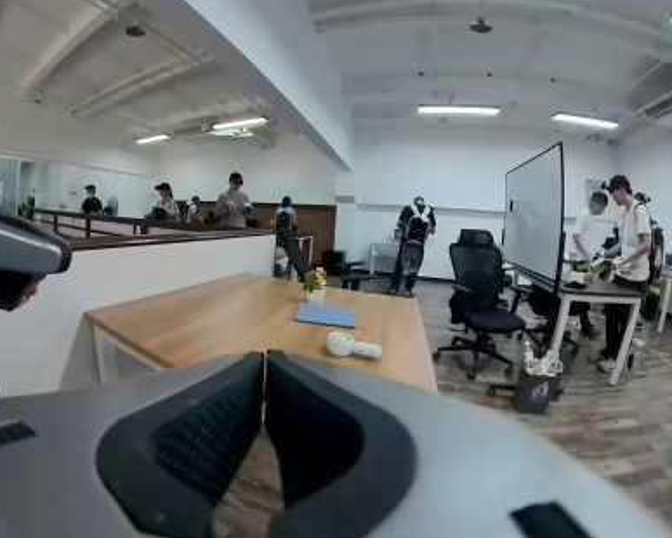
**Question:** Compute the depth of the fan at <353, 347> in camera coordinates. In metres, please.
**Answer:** About 0.72 metres.

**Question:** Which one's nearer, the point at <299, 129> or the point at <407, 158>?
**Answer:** The point at <299, 129>.

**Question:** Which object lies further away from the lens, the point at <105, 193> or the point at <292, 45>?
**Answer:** The point at <105, 193>.

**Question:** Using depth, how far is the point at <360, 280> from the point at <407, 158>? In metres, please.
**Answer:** About 3.93 metres.

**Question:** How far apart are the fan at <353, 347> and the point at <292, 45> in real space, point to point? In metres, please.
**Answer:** About 2.60 metres.

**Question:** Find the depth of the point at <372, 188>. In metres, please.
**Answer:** About 5.18 metres.

